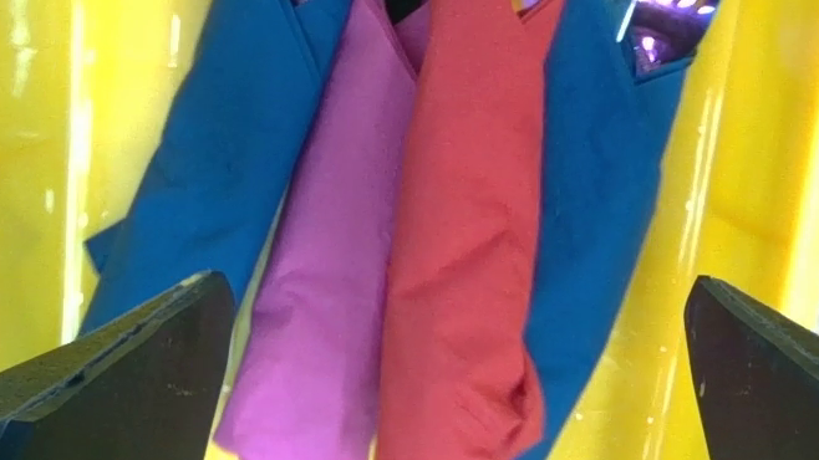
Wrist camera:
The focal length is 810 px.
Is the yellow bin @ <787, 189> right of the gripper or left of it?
Right.
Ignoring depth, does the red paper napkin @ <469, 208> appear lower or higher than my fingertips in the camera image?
Higher.
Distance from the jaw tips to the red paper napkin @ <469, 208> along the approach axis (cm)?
7 cm.
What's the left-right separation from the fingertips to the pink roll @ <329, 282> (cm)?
4 cm left.
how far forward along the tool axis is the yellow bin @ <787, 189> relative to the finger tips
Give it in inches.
3 in.
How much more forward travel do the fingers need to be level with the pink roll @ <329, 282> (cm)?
6 cm.
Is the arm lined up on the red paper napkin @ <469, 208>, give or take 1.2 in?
No.
